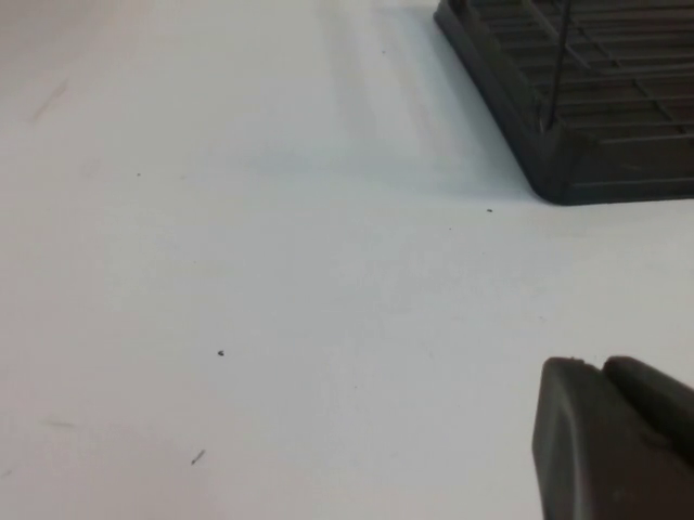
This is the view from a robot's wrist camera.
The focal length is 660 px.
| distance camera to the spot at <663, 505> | 6.7 centimetres |
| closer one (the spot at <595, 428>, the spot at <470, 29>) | the spot at <595, 428> |
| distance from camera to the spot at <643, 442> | 8.3 centimetres |
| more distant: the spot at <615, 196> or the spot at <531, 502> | the spot at <615, 196> |
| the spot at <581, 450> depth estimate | 8.1 centimetres |
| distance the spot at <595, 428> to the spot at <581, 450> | 0.7 centimetres |
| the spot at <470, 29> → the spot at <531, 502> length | 33.4 centimetres |
